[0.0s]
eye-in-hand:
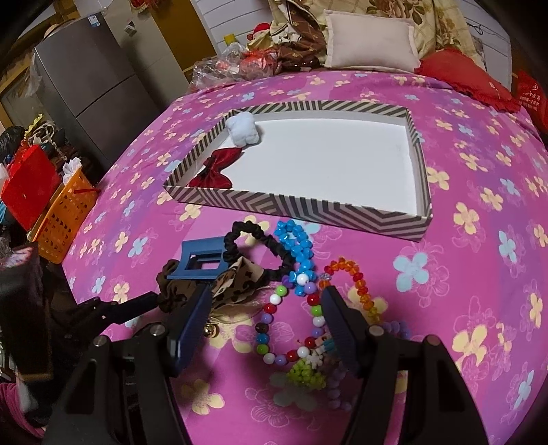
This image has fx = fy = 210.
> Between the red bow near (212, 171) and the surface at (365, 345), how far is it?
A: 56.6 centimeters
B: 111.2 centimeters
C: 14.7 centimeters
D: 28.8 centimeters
D
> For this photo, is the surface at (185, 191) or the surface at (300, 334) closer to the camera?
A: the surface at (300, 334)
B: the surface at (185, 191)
A
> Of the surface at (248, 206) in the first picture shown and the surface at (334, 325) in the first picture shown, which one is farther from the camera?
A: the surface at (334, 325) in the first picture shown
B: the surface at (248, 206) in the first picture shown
B
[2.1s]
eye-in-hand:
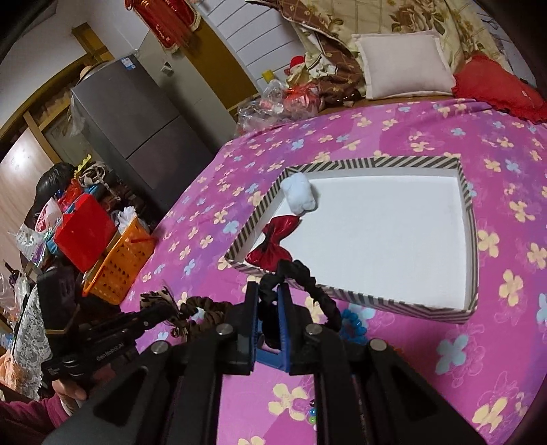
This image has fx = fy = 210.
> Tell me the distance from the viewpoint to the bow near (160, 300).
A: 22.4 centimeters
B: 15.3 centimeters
A
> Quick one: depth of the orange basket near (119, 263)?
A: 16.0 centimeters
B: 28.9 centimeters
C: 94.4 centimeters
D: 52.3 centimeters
D
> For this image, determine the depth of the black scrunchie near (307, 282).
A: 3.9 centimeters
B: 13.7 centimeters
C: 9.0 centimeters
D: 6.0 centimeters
B
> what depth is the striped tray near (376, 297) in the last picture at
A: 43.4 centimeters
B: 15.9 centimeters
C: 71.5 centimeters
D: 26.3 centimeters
B
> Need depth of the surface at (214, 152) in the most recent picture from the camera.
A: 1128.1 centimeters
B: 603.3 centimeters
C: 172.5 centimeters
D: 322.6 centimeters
C
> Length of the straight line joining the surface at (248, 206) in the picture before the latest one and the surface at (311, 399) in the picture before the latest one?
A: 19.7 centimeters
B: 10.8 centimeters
A
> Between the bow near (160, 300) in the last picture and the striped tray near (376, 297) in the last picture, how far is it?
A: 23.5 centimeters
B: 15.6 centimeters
A
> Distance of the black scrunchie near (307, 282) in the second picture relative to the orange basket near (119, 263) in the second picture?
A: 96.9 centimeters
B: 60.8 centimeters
B
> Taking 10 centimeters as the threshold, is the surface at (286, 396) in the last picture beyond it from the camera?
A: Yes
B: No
A
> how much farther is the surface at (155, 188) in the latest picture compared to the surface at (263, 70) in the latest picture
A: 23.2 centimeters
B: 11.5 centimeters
A
